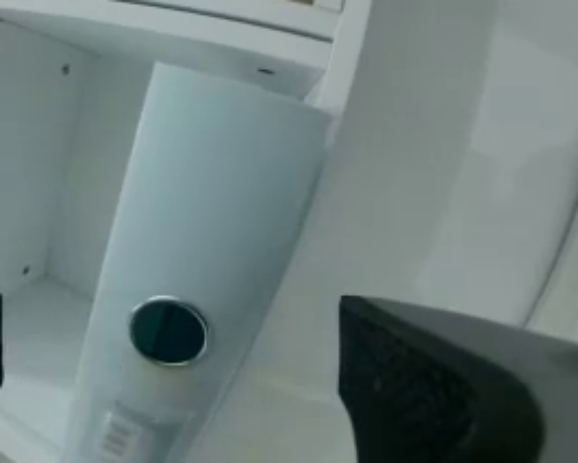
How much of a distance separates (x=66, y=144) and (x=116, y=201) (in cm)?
11.7

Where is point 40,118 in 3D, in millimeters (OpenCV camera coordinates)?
(-307, -134, 314)

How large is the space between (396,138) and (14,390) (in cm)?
54.5

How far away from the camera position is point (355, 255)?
0.468 m

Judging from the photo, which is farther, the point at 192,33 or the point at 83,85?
the point at 83,85

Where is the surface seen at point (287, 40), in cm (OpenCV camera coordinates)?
(0.5, -10.2, 16.3)

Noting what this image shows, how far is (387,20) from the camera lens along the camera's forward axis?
38.3cm

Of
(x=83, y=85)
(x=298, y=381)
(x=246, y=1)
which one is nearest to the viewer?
(x=246, y=1)

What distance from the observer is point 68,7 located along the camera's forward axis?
146mm

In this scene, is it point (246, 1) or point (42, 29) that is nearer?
point (246, 1)

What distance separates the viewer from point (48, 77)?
0.975ft

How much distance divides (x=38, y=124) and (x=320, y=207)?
387mm

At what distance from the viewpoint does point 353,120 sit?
41.8 cm

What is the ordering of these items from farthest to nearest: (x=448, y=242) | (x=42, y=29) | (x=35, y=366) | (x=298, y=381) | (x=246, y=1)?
(x=298, y=381)
(x=448, y=242)
(x=35, y=366)
(x=42, y=29)
(x=246, y=1)

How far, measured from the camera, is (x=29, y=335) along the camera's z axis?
354mm

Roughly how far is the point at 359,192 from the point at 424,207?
9.0 cm

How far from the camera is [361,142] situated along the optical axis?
42.6 centimetres

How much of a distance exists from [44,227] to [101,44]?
12.24 inches

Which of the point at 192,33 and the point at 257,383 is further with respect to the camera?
the point at 257,383

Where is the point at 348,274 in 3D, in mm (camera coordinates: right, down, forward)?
(80, 58, 476)

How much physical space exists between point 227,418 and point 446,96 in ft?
1.598

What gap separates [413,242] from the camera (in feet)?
1.529

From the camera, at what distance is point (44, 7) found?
0.144m
